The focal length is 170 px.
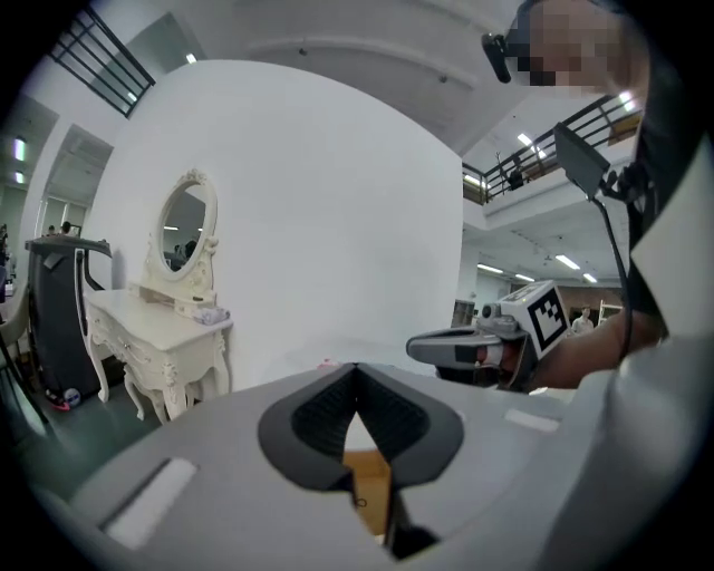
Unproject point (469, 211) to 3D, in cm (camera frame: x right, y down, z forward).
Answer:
(199.3, -128.2, 248.3)

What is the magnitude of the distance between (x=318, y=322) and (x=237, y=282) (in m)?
0.49

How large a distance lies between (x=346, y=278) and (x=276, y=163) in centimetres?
77.6

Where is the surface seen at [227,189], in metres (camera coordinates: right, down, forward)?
(-0.740, -0.555, 0.761)

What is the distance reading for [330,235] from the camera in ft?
2.73

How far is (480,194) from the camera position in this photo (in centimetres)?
265.7

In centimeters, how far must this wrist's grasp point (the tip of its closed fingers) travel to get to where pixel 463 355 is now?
11.6

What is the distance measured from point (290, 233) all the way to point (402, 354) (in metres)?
0.82

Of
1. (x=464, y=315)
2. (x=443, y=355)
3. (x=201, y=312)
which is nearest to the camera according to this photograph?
(x=443, y=355)

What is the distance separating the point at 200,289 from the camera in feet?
2.37

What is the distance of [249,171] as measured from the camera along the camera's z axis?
77.2 centimetres

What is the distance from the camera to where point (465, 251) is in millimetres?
3811

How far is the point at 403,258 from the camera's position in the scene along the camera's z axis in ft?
2.87

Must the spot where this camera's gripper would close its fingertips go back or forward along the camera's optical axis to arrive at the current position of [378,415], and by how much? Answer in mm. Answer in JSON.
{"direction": "back", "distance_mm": 29}

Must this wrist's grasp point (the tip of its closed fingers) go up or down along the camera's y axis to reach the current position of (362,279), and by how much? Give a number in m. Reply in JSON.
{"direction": "up", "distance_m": 0.080}

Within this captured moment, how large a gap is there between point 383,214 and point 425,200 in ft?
0.94

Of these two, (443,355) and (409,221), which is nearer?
(443,355)

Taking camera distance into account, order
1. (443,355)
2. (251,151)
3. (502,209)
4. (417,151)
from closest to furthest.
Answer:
(443,355), (251,151), (417,151), (502,209)

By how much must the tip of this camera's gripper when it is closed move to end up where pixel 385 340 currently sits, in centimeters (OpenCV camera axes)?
(15.7, 25.1, 76.8)

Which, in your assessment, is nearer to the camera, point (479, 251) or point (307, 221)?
point (307, 221)

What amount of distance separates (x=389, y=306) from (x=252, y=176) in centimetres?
106.0

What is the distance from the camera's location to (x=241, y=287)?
793 mm

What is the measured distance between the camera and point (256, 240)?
794 mm

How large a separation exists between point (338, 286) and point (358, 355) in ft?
1.26

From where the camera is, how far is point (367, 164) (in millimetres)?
840

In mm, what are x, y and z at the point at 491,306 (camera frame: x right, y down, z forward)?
(181, 29, 187)

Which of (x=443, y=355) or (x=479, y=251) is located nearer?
(x=443, y=355)
